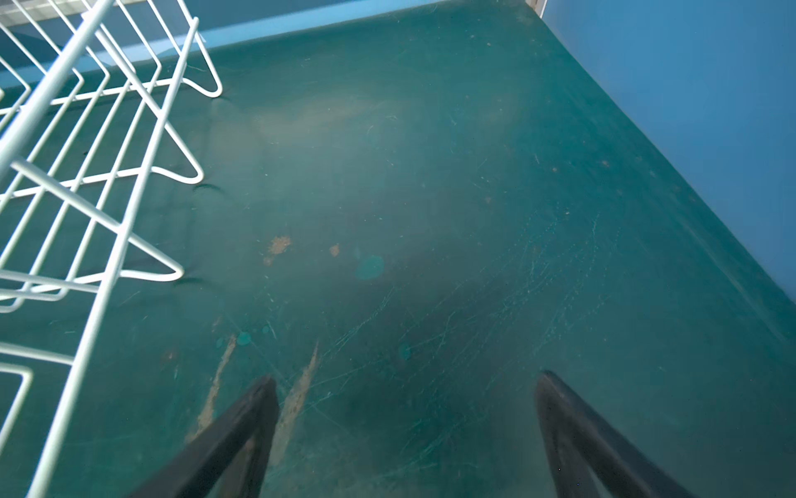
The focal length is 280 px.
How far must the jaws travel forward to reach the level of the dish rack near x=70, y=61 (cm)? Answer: About 7.1 cm.
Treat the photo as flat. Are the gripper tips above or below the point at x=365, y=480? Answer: Above.
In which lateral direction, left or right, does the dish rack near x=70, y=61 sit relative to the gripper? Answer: Left.
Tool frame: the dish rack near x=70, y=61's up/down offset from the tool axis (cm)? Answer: Up by 9.6 cm.
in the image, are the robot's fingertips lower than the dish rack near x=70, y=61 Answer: Yes.
